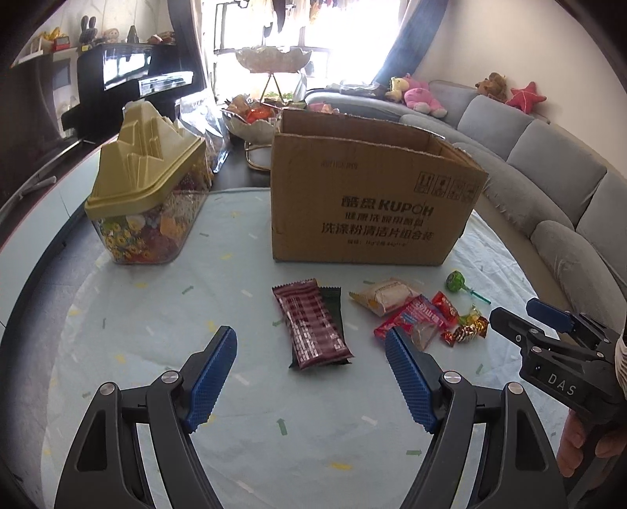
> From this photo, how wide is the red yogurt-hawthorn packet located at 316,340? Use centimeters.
4.0
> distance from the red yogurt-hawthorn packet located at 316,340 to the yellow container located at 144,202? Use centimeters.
21.7
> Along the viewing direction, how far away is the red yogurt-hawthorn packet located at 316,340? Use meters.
0.197
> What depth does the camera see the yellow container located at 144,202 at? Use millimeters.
198
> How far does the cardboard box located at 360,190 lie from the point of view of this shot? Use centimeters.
21.3
